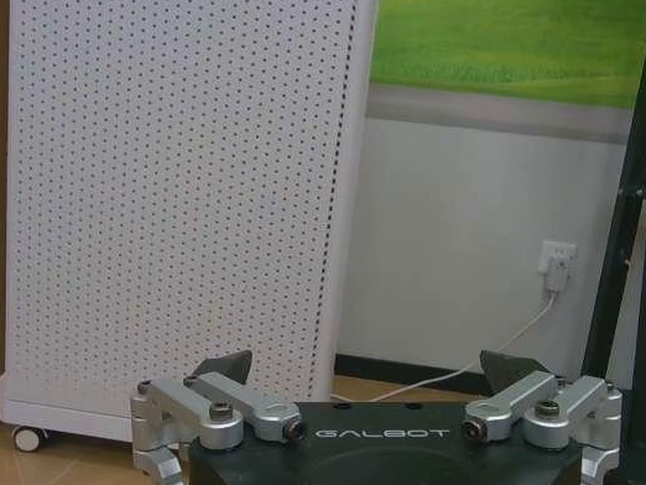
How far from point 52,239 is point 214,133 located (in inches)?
12.66

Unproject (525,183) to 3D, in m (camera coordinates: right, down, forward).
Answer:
(0.509, -0.147, 1.204)

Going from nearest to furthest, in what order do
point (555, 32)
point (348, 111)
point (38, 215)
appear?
point (348, 111) → point (38, 215) → point (555, 32)

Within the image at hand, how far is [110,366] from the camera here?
819mm

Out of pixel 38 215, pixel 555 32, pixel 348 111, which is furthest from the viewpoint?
pixel 555 32

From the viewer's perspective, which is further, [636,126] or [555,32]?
[555,32]

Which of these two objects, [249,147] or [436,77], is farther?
[436,77]

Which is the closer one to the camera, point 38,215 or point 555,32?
point 38,215

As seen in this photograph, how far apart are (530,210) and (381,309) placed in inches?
18.03

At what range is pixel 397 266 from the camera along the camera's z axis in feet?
4.180

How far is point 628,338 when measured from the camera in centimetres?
121.6

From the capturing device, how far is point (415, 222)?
1.252m

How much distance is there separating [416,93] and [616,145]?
0.509m

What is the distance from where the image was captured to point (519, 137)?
1.191 metres

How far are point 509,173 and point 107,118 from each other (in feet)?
3.001

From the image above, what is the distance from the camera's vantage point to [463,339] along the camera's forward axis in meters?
1.278

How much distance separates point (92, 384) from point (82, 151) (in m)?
0.384

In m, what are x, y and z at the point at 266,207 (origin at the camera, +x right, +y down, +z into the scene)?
(-0.085, -0.053, 0.752)

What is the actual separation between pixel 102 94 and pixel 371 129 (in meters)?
0.647

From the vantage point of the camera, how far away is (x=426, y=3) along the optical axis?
1.177 meters

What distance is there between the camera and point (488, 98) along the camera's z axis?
118.8 cm

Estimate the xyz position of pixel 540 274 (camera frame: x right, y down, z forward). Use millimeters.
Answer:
(558, 81, 1226)

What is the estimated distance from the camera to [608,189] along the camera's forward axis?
1179 millimetres
